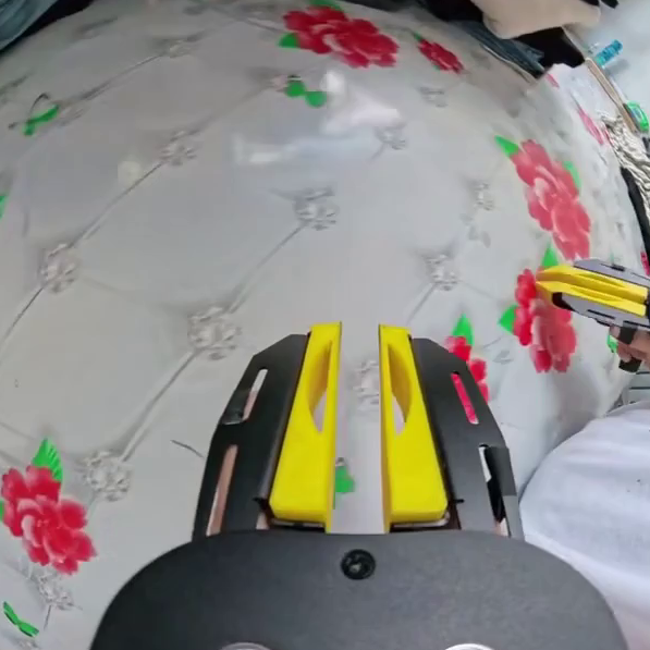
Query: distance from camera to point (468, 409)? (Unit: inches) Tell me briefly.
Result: About 3 in from the camera.
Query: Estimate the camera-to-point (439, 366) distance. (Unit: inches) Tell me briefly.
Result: That's 4 in.
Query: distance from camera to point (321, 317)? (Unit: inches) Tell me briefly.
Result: The depth is 8 in.
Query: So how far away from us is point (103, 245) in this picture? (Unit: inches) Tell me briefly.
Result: Around 7 in.
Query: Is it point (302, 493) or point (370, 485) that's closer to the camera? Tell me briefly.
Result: Looks like point (302, 493).
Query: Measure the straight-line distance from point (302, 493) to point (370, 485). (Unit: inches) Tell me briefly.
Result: About 6 in.
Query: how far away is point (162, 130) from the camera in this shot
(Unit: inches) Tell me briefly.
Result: Around 7 in.
